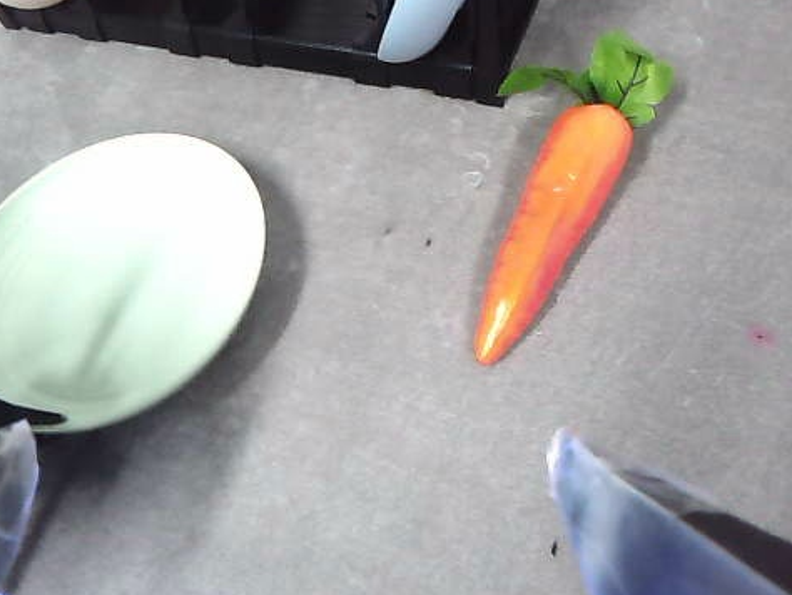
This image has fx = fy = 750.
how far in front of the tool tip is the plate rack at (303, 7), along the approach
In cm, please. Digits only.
41.8
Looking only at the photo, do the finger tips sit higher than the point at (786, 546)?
yes
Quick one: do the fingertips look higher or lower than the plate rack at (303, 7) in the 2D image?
lower
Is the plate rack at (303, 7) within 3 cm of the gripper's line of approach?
no
